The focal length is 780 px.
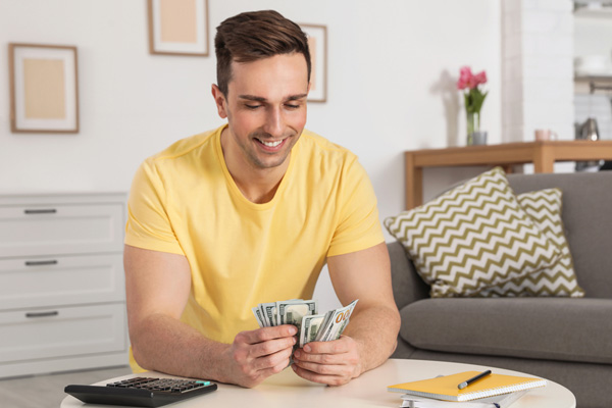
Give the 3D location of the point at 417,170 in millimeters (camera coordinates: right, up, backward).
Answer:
(725, 215, -5051)

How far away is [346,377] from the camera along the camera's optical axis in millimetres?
1326

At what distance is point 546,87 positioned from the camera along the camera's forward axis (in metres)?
5.17

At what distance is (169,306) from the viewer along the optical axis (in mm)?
1563

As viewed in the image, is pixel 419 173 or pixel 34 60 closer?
pixel 34 60

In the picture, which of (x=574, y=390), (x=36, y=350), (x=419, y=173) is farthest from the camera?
(x=419, y=173)

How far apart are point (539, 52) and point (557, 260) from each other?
109 inches

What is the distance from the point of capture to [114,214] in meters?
3.91

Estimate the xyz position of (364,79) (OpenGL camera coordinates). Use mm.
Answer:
(376, 800, -4980)

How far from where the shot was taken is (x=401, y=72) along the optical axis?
5.09 metres

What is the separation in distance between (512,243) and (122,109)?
2.47 metres

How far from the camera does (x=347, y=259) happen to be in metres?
1.72

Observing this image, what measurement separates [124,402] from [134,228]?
20.4 inches

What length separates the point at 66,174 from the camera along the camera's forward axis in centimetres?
425

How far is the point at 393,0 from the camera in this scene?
5.05 meters

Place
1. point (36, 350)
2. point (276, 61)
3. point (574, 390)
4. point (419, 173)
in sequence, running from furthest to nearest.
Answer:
point (419, 173) > point (36, 350) > point (574, 390) > point (276, 61)

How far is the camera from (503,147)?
4.25m

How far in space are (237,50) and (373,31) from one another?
358cm

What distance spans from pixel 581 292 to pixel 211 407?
193 centimetres

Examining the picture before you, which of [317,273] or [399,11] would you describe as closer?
[317,273]

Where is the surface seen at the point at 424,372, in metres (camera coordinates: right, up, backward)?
(0.22, -0.31, -1.41)

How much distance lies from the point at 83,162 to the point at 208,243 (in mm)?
2821

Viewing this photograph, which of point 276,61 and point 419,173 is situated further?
point 419,173
